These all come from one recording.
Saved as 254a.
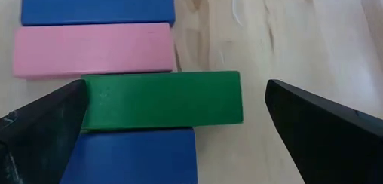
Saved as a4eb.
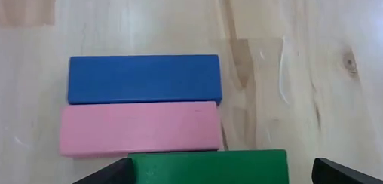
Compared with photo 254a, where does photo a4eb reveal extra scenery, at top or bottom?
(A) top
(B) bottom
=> A
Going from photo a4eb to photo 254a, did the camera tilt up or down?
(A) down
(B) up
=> A
